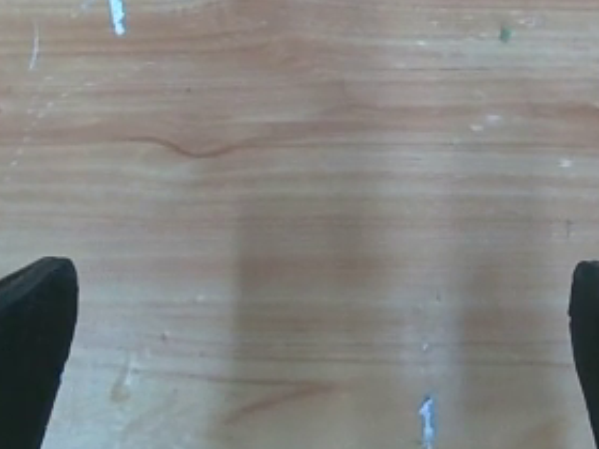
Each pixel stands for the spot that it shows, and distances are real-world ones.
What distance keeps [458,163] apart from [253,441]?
88mm

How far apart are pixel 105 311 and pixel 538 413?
0.371ft

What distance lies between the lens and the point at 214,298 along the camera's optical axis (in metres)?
0.218

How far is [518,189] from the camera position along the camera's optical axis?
8.44 inches

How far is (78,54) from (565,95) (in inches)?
5.19

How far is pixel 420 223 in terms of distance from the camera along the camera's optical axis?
8.49 inches

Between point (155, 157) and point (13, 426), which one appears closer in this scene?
point (13, 426)

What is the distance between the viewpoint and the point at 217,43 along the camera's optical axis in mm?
225

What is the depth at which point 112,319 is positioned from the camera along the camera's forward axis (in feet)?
0.721

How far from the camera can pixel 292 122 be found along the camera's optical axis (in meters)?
0.221

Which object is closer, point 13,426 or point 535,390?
point 13,426

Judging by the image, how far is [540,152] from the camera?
0.705 ft

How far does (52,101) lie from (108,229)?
38 mm

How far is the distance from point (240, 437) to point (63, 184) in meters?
0.080

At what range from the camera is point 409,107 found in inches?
8.62

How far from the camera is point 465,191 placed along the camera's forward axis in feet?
0.707

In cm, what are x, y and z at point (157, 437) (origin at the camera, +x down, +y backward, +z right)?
(5.3, -21.6, -3.5)

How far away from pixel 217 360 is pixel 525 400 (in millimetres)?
79

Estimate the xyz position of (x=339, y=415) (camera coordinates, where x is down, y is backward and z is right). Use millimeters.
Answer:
(48, -212, 10)

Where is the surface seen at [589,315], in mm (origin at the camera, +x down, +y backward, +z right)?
(15, -138, 49)
